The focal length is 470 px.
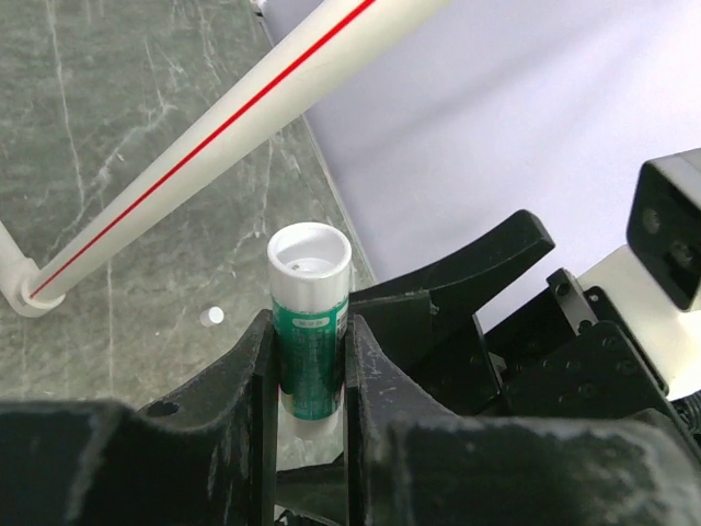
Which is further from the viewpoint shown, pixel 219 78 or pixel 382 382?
pixel 219 78

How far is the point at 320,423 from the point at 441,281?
85mm

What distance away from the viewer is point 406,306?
20.0 cm

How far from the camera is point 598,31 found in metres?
0.587

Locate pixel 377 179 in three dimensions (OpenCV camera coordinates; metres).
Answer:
(0.046, -0.143, 0.815)

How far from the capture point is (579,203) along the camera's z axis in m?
0.652

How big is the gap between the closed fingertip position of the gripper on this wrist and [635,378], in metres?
0.105

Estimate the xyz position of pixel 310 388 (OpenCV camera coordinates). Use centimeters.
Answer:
(-1.1, 3.5, 13.2)

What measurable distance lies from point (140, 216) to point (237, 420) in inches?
8.14

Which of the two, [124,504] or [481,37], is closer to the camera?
[124,504]

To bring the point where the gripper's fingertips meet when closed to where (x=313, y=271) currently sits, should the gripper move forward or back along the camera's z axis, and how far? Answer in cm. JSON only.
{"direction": "back", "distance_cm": 4.1}

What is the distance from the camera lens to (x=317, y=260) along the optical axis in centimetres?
11.2

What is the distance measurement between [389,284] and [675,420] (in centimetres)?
11.1

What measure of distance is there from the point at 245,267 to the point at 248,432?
0.540 m

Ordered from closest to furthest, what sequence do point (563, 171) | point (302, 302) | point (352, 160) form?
point (302, 302)
point (563, 171)
point (352, 160)

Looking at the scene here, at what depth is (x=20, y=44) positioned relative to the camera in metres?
0.478

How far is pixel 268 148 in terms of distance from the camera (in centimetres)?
71.3

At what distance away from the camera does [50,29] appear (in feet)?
1.665

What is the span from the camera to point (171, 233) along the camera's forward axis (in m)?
0.547

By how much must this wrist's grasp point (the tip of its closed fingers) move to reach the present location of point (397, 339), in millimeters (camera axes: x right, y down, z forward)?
(31, 15, 60)

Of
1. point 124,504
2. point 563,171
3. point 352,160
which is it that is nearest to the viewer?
point 124,504

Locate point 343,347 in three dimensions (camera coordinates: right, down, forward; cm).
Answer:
(-0.2, 2.3, 12.8)

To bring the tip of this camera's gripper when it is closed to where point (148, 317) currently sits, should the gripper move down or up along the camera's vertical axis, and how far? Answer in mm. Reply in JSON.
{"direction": "down", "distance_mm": 39}

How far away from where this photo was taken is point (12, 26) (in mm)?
478

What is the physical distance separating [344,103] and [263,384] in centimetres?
76.6

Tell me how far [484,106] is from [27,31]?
57.0 cm

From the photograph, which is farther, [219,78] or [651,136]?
[219,78]
